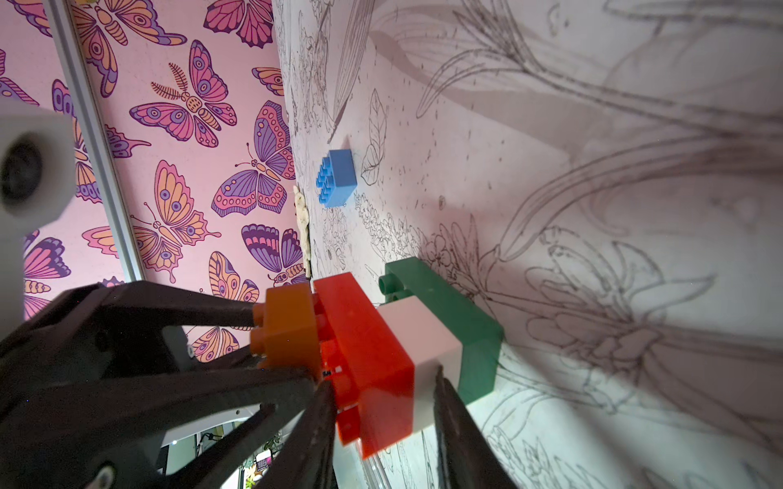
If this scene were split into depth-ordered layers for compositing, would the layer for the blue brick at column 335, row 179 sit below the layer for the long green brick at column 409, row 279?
Yes

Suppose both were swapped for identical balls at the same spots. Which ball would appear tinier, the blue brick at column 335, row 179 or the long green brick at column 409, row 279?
The blue brick

